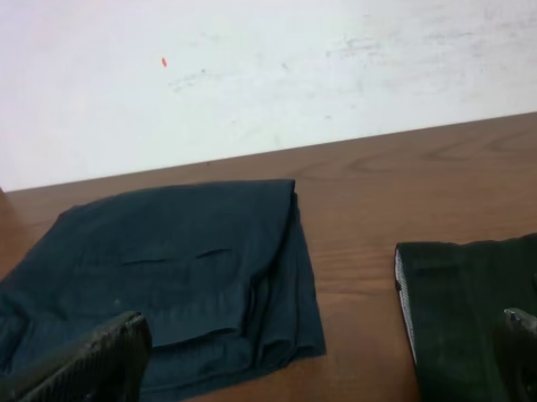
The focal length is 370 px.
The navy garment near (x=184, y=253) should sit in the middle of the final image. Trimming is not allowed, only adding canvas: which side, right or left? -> left
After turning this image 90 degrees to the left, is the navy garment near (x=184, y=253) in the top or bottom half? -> bottom
